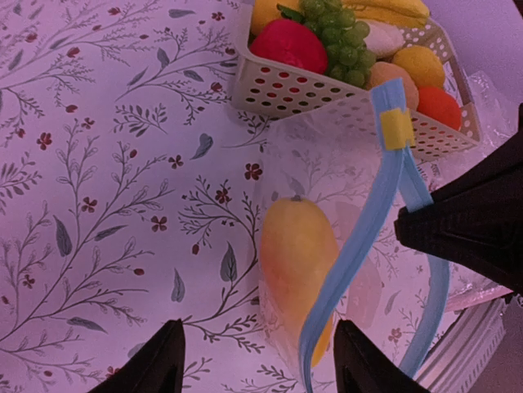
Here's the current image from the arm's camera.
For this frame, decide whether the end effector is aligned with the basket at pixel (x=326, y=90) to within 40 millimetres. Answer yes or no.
no

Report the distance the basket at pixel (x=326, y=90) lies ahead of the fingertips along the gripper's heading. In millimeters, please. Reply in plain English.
The remaining forward travel before the fingers are even with the basket at pixel (x=326, y=90) is 161 millimetres.

